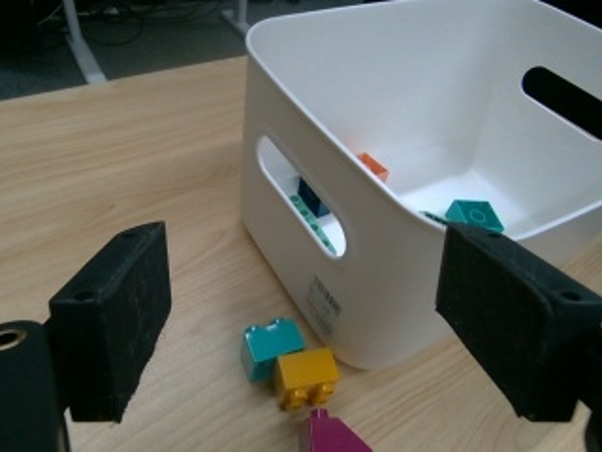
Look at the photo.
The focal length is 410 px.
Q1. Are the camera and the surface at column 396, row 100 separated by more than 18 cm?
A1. yep

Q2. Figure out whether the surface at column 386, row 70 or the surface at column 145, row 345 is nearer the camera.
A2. the surface at column 145, row 345

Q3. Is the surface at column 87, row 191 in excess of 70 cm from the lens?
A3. nope

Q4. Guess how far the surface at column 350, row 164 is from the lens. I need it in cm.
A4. about 16.4 cm

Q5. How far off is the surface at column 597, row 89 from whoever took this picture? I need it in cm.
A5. about 31.5 cm

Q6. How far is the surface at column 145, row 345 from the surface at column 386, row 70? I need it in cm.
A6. about 29.5 cm

